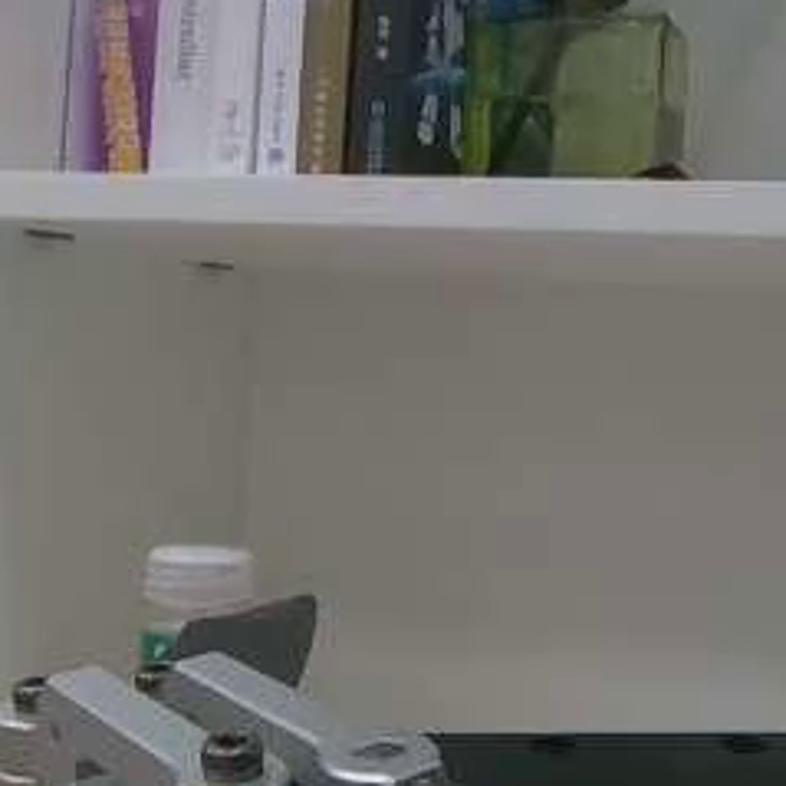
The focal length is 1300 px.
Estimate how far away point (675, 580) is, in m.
0.658
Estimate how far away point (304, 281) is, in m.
0.714
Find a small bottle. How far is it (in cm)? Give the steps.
Location: (573, 83)
Edge pixels: (468, 64), (685, 64)
Span in pixels = 685 − 468 = 217 px
Physical span ≈ 9.4 cm
Depth = focal length × physical span / span in pixels = 1300 × 9.4 / 217 = 56.3 cm
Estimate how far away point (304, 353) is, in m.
0.716
